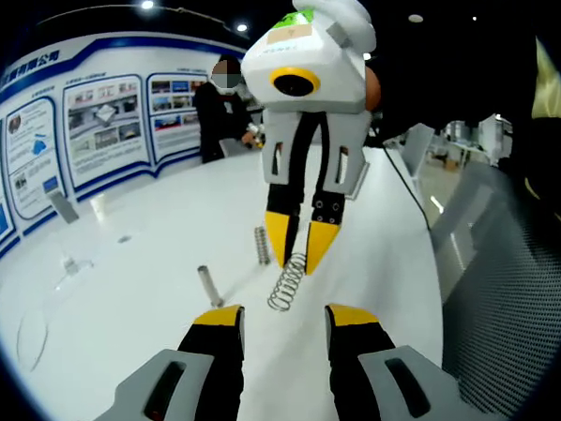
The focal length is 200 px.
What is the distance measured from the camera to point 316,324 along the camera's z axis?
17.8 cm

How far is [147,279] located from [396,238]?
0.41m

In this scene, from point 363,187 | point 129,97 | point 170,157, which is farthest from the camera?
point 170,157

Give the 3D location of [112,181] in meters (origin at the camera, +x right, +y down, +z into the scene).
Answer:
(-1.690, -0.300, 1.454)

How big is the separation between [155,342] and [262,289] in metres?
0.15

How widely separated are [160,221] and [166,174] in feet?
6.43

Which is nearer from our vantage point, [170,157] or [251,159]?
[251,159]

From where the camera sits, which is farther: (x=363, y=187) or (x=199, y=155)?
(x=199, y=155)

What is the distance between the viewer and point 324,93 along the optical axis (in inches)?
3.98

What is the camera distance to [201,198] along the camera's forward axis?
579 millimetres

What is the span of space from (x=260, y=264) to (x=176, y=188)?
24.22 inches

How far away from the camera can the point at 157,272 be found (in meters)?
0.27

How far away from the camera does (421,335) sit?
0.444 ft

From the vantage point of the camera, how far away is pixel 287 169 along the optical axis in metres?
0.15

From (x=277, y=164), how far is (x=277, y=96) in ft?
0.18

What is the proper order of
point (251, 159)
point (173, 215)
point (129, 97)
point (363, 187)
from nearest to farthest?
point (173, 215)
point (363, 187)
point (251, 159)
point (129, 97)

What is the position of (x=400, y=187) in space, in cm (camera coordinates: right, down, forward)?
(37.4, -7.5, 54.0)

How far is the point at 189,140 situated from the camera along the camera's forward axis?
2.22 meters

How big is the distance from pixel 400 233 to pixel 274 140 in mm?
293

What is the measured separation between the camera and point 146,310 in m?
0.19

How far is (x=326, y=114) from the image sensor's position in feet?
0.43

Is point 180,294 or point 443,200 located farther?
point 443,200

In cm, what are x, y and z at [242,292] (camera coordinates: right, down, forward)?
(-4.7, 10.1, 22.9)
